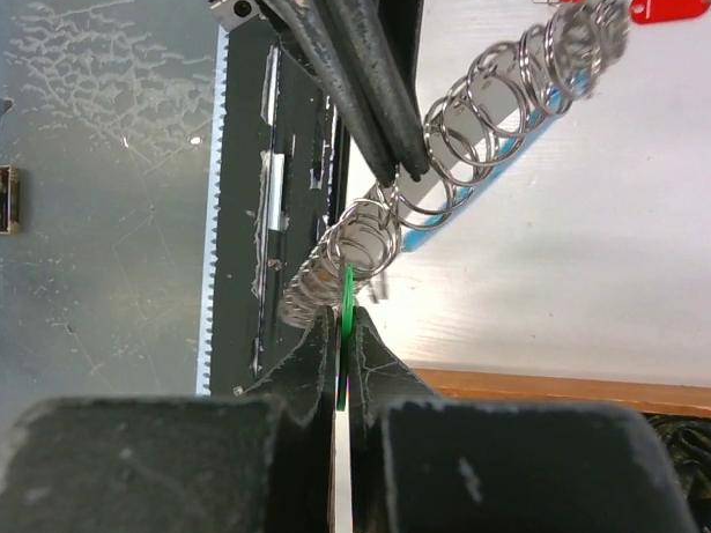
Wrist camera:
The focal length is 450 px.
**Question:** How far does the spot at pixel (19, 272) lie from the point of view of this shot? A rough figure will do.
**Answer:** 20 inches.

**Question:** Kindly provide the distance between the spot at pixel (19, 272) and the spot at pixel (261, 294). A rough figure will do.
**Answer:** 13 inches.

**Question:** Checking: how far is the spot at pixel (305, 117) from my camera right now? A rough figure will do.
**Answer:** 16 inches.

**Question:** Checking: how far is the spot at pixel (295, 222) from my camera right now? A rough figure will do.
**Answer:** 16 inches.

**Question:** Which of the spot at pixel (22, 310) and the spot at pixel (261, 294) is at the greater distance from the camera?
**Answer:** The spot at pixel (22, 310).

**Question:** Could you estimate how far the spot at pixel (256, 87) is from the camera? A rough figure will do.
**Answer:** 16 inches.

